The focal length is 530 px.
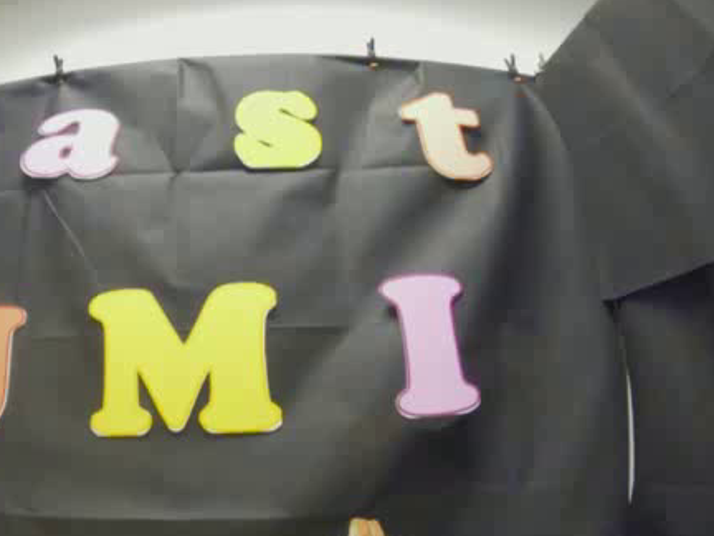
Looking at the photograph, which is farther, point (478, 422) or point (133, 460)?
point (478, 422)

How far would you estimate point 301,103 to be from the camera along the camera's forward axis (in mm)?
1143

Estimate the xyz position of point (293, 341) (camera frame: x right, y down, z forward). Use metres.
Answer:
(-0.111, 0.147, 0.920)

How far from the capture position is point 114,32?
4.190 ft

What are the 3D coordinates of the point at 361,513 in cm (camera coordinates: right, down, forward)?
(2.3, 47.1, 82.0)

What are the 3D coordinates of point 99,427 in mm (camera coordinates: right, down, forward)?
(-432, 301, 787)

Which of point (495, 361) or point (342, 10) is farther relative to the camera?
point (342, 10)

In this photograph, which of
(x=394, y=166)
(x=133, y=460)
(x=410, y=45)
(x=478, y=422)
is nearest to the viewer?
(x=133, y=460)

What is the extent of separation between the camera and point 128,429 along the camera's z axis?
798 millimetres

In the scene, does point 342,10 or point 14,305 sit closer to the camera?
point 14,305

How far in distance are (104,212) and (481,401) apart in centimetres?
82.4

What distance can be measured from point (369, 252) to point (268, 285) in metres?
0.206

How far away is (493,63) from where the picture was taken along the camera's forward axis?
1384 millimetres

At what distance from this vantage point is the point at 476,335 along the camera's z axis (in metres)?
0.994

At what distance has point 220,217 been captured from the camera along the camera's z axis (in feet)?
3.247

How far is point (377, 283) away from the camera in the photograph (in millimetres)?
1000

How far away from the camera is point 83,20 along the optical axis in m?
1.305

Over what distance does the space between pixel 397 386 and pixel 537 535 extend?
1.436 ft

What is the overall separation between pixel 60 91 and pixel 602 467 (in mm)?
1510

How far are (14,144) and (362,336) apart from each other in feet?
2.928

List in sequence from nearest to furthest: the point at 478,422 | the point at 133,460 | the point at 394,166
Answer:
the point at 133,460 → the point at 478,422 → the point at 394,166

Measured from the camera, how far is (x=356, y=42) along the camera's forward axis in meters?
1.337

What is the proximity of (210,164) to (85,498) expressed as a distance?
0.771m
